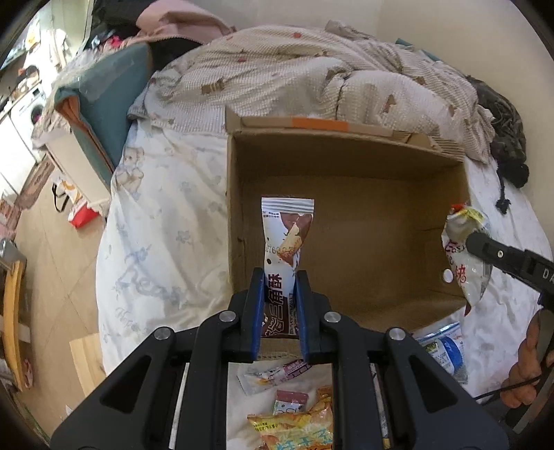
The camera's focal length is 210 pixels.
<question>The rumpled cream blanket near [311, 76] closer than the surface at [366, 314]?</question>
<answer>No</answer>
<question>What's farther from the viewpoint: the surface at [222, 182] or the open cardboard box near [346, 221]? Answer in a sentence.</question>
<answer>In terms of distance to the camera, between the surface at [222, 182] and the open cardboard box near [346, 221] the larger belongs to the surface at [222, 182].</answer>
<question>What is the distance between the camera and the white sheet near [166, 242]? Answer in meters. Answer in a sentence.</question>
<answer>The white sheet near [166, 242] appears at a camera distance of 0.274 m.</answer>
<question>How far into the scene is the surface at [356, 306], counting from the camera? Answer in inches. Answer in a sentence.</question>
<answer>The surface at [356, 306] has a depth from the camera of 9.6 in.</answer>
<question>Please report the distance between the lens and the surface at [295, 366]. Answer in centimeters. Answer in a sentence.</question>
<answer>From where the picture was taken, the surface at [295, 366] is about 19.3 cm away.</answer>
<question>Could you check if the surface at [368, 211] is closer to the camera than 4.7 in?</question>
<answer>No</answer>
